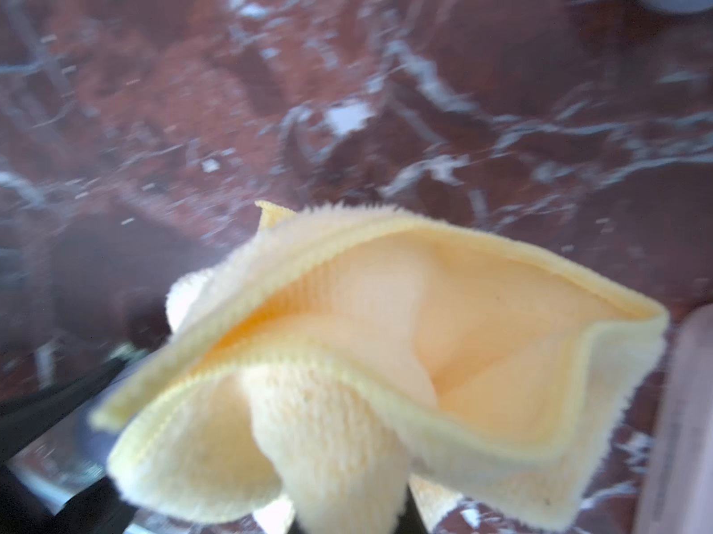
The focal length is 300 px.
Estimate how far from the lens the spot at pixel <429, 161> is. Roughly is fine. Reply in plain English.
About 149 mm from the camera.
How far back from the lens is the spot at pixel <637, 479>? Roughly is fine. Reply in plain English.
182 mm from the camera.
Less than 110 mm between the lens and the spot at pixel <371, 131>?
no
